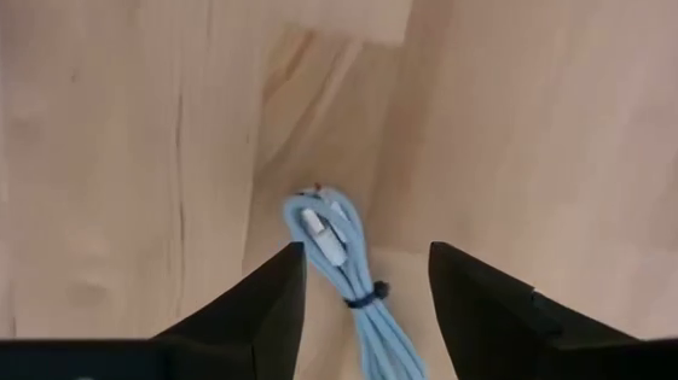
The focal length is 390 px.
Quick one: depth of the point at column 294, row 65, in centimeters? ~14.1 cm.
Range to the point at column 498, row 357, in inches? ~2.8 in.
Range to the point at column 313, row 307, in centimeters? ~17.1 cm.
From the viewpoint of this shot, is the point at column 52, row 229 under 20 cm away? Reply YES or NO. YES.
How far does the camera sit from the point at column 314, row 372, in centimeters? ~18.1 cm.
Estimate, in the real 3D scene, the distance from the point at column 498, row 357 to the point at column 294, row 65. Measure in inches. ~4.4 in.
